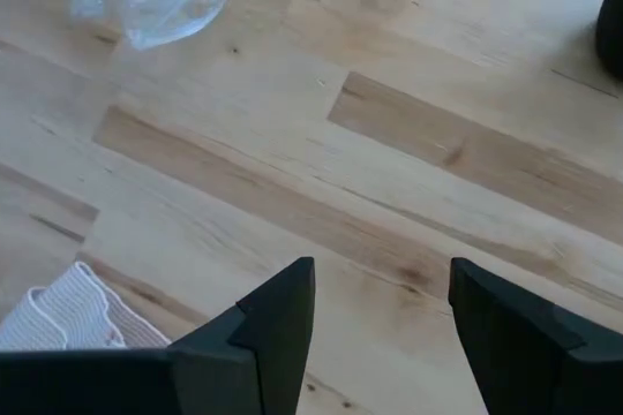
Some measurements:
Measure how far the bandage at pixel [67, 317] is from the gripper's fingertips. Roughly is fine. Reply in plain English.
Answer:
About 27 centimeters from the bandage at pixel [67, 317].
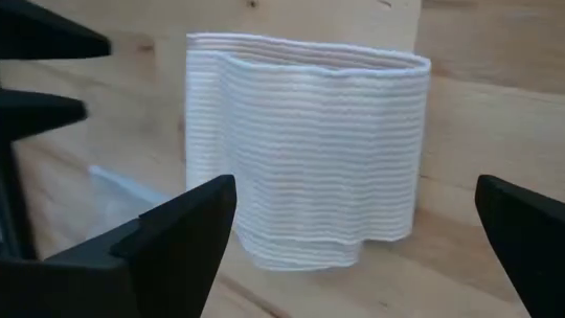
Measure how far the bandage is from the gripper's fingertips. Roughly is fine. Reply in plain English.
Answer:
About 3 centimeters from the bandage.
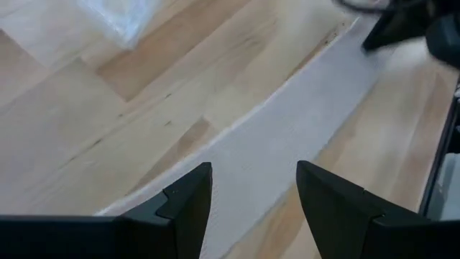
Measure how far the bandage at pixel [288, 136] is from the gripper's fingertips. Roughly is fine. Reply in plain English.
Answer:
About 12 centimeters from the bandage at pixel [288, 136].
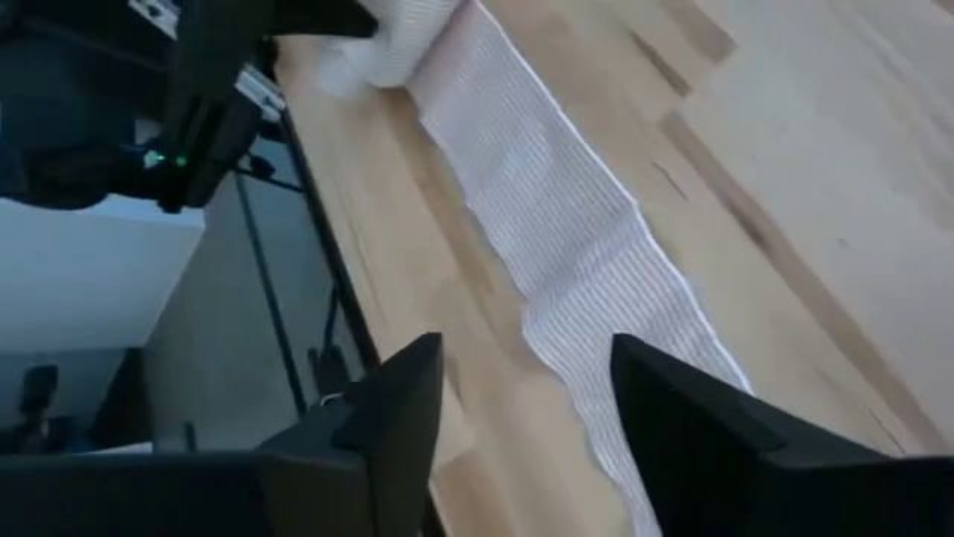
Measure how far the strip at pixel [567, 240] is from the gripper's fingertips. Roughly is fine. Reply in plain English.
Answer:
About 14 centimeters from the strip at pixel [567, 240].
